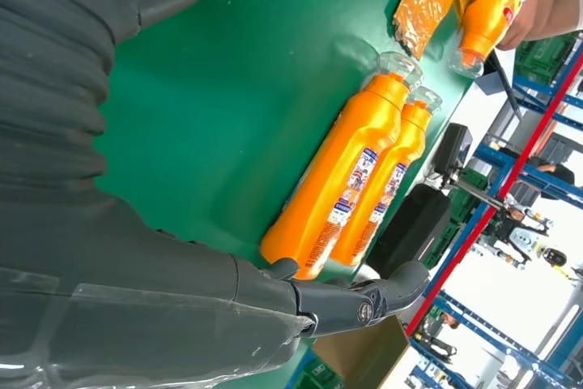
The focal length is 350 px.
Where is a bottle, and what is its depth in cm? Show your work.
Pixel: (406, 150)
Edge pixels: (346, 264), (432, 91)
Span in the image = √((432 - 346)² + (264 - 91)²) = 193 px
Actual span ≈ 29.2 cm
Distance from the camera = focal length · actual span / span in the image = 350 · 29.2 / 193 = 53.0 cm
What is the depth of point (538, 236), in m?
3.715
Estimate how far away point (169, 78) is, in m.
0.243
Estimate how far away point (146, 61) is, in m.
0.225
